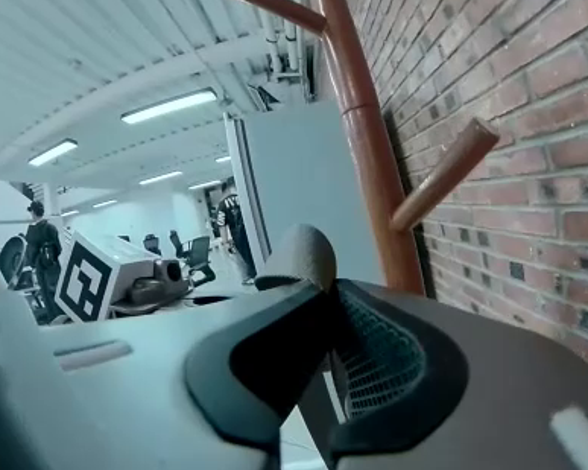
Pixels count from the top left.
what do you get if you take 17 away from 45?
45 minus 17 is 28.
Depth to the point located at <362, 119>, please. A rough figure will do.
About 141 millimetres.
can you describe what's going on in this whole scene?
it's an indoor workspace seen through a wide, curved lens, with a dark gripper reaching over a pale surface towards a rounded object. a brick wall and a brown branching post are on the right, and a white box with a black and white marker is on the left. people, chairs and long ceiling lights are visible in the background.
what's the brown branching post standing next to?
a brick wall
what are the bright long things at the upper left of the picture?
they're strip lights on the ceiling.
